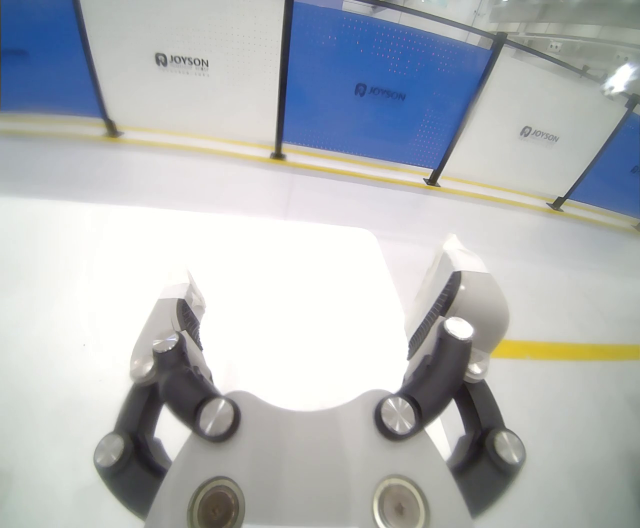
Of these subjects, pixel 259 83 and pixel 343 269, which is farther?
pixel 259 83

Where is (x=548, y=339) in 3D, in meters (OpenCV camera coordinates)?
(1.307, 0.469, 1.242)

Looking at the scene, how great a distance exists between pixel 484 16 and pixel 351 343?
7.676 ft

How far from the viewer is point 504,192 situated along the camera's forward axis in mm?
2288

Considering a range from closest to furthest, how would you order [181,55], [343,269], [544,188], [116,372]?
[116,372] → [343,269] → [181,55] → [544,188]

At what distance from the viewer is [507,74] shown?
64.48 inches

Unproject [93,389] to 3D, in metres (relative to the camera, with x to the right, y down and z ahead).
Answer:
(-0.215, 0.133, 0.224)

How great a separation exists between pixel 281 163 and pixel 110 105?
4.858 ft

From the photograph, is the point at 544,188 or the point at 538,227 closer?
the point at 538,227

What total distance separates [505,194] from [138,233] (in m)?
2.947

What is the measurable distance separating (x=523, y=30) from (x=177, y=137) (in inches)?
108.02

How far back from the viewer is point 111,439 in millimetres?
66

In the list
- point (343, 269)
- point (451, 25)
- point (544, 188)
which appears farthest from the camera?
point (544, 188)

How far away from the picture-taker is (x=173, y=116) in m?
1.941

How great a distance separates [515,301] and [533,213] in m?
1.392

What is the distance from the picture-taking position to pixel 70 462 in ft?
0.590

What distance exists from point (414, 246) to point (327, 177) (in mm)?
897

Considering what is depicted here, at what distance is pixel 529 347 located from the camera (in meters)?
1.200

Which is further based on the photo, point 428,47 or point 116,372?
point 428,47

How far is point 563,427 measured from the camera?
94.2 centimetres

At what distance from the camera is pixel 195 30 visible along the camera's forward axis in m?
1.549

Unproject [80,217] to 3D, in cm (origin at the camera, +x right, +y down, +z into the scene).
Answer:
(-39.4, -6.4, 39.2)

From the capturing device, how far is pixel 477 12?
1433mm
